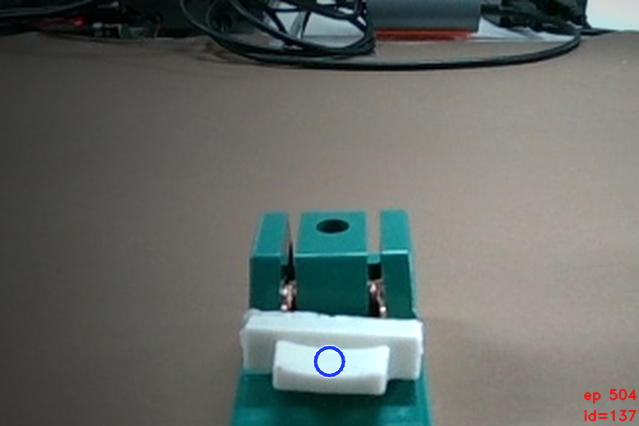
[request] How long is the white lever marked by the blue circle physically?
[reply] 38 mm
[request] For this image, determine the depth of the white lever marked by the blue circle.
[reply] 156 mm
